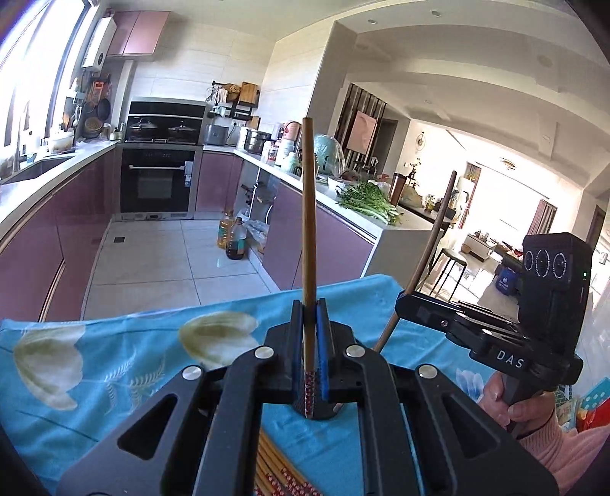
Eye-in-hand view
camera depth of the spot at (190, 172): 2.0 m
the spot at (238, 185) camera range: 2.1 m
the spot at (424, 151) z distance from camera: 4.5 m
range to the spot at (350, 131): 3.4 m
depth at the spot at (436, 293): 2.7 m
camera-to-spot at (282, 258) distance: 1.5 m
